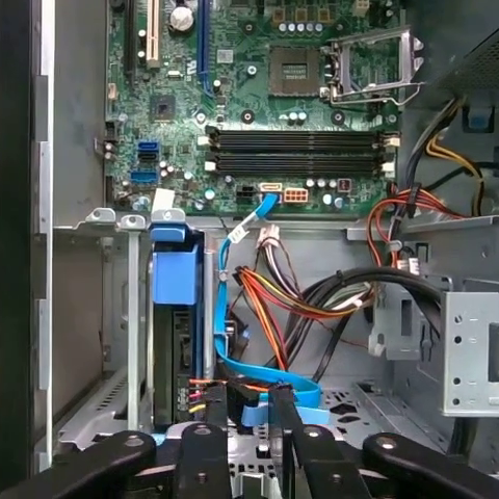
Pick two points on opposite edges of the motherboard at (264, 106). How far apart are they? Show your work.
Actual size ≈ 24.2 cm
Endpoints: (106, 103), (398, 109)
Apparent size = √((398 − 106)² + (109 − 103)²) = 292 px
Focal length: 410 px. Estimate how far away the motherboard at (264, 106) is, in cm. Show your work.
Distance from the camera = focal length × actual size ÷ apparent size = 410 × 24.2 ÷ 292 = 34.0 cm
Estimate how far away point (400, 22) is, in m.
0.332
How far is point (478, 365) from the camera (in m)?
0.195
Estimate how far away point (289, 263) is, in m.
0.349
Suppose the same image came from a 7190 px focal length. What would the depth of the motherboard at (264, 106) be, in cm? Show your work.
Distance from the camera = focal length × actual size ÷ apparent size = 7190 × 24.2 ÷ 292 = 595.9 cm
